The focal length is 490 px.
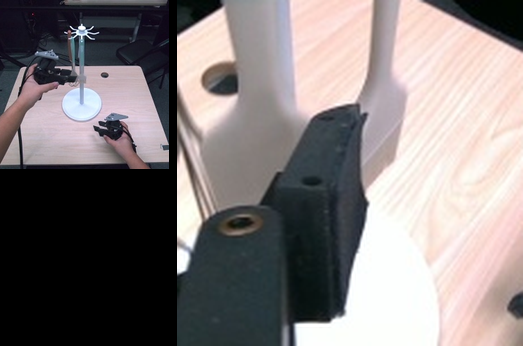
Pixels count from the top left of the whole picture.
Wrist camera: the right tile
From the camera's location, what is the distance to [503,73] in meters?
0.537

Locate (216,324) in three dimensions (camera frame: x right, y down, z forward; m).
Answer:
(-0.015, 0.017, 0.058)

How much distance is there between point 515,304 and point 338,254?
0.951ft

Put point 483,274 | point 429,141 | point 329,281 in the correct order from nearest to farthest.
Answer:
point 329,281
point 483,274
point 429,141

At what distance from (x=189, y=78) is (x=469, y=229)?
1.033ft

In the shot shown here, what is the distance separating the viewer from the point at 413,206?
43.5 cm

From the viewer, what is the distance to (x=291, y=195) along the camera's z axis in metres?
0.080

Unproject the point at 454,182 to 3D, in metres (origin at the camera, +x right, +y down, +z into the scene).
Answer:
(0.099, 0.008, 0.453)

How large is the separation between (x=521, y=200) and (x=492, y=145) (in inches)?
2.59

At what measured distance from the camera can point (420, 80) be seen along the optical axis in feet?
1.720

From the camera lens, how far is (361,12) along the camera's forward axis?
23.05 inches

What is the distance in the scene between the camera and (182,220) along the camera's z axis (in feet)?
1.382

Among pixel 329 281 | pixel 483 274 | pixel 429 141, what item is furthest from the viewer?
pixel 429 141

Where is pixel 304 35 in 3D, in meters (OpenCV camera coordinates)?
(-0.049, -0.156, 0.557)

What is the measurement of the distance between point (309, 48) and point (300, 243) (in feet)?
1.594

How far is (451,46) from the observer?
22.01 inches

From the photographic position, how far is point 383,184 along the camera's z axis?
44.7 centimetres

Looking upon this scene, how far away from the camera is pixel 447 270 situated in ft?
1.323

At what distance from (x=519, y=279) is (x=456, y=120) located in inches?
6.87

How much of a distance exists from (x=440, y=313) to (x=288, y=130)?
0.270 meters

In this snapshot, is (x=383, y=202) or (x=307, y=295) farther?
(x=383, y=202)
